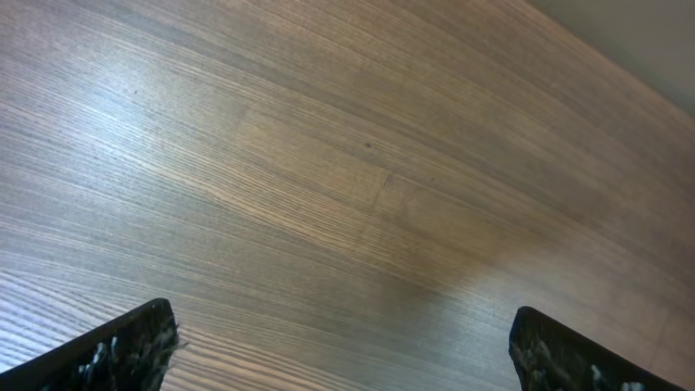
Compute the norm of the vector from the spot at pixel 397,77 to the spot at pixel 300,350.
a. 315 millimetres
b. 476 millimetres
a. 315 millimetres
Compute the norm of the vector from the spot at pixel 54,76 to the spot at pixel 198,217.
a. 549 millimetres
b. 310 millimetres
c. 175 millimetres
c. 175 millimetres
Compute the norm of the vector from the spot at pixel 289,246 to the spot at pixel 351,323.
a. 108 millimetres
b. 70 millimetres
a. 108 millimetres
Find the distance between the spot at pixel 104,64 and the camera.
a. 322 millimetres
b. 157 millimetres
a. 322 millimetres
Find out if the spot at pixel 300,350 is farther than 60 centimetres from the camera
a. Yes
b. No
b. No
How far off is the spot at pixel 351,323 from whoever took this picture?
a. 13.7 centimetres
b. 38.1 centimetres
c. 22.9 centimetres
b. 38.1 centimetres
